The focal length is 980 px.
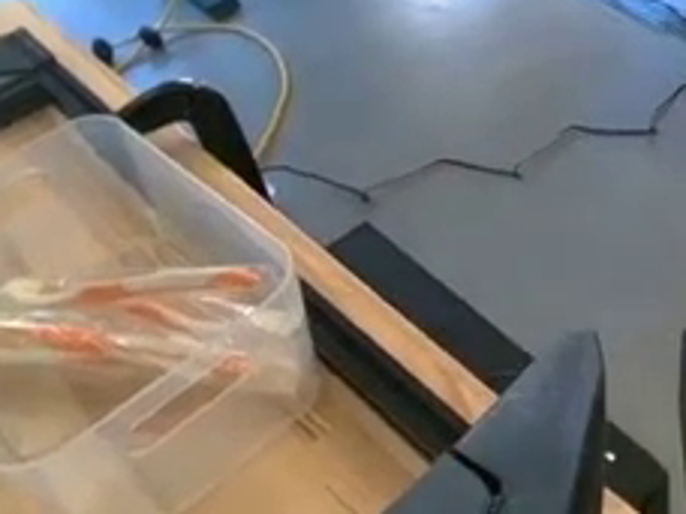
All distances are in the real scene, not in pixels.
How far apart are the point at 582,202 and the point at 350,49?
81.8 centimetres

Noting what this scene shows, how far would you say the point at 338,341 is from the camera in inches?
19.17

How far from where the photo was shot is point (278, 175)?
2.052m

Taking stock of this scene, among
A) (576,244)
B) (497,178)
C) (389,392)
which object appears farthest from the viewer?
(497,178)

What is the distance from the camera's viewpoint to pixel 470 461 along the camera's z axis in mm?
73

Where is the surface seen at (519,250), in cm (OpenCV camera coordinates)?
(31.7, -1.0, 172.6)

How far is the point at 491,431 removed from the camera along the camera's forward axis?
0.255 feet

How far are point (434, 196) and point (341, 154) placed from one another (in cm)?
25.8

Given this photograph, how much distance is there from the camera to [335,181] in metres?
1.990

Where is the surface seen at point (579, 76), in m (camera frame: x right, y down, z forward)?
(0.514, -0.394, 2.058)

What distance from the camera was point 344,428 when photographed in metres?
0.463

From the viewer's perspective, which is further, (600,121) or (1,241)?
(600,121)

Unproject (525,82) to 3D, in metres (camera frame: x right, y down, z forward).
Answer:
(0.399, -0.382, 2.088)

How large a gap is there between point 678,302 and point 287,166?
87.9 cm

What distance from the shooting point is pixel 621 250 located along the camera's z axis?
1.658m

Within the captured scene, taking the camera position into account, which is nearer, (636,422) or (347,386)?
(347,386)

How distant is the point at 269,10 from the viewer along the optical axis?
256.9 cm

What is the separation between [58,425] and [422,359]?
17.7 centimetres

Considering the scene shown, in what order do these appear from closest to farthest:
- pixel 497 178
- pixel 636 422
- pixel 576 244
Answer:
1. pixel 636 422
2. pixel 576 244
3. pixel 497 178

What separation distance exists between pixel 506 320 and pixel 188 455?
1.232 metres

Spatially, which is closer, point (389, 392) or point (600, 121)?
point (389, 392)

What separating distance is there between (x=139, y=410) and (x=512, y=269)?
1.350 metres

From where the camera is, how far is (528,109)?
6.608ft
